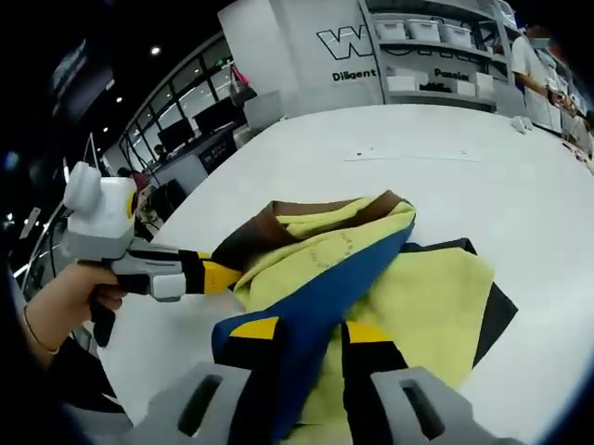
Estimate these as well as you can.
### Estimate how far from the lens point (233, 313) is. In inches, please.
7.9

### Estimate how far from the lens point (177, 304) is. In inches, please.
8.7

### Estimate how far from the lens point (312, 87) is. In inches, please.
75.4

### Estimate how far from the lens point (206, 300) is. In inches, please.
8.7

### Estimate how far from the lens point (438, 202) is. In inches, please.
11.0

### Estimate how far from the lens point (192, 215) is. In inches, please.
17.3

